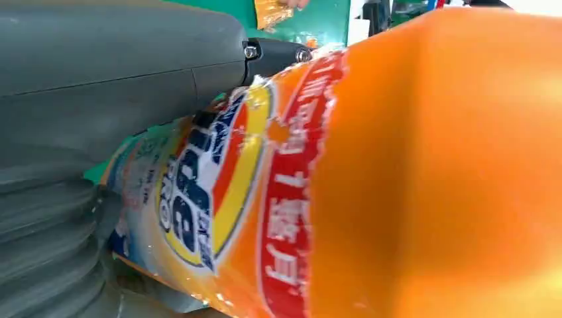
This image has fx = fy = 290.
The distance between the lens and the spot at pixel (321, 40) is 0.664 m.
